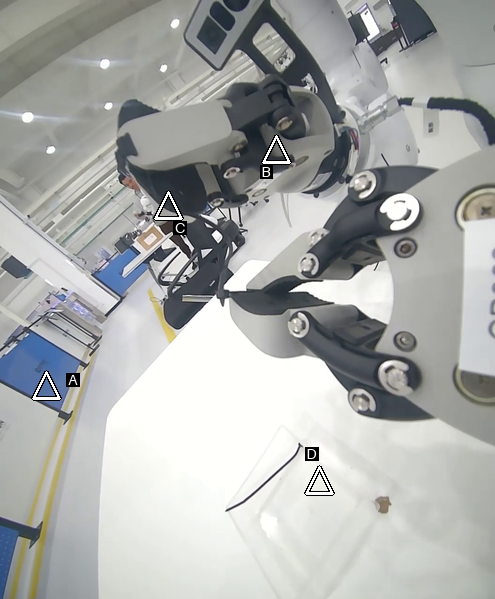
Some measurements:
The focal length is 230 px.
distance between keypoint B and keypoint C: 0.064m
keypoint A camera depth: 2.725m
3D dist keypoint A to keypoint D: 3.800m
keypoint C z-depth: 0.101m
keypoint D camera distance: 0.205m
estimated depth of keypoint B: 0.116m
